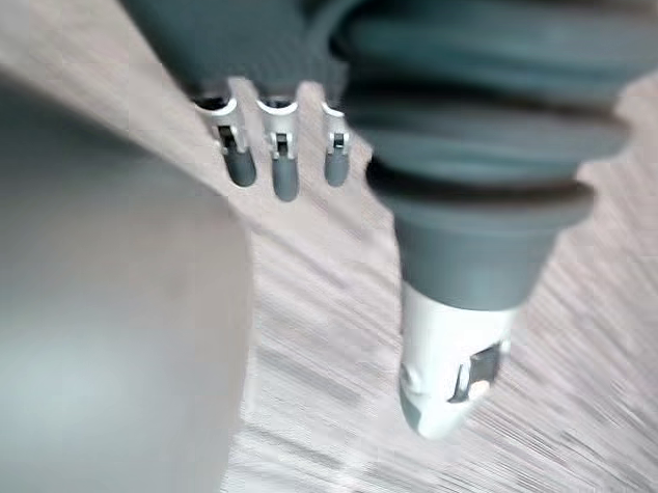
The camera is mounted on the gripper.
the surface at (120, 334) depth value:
9 cm
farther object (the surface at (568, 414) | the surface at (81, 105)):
the surface at (568, 414)
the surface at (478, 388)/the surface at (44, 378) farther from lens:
the surface at (478, 388)
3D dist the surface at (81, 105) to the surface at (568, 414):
143 cm
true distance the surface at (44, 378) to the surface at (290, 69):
9 cm
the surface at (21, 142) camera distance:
9 cm
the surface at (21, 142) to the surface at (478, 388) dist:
16 cm
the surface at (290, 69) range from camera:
6 cm
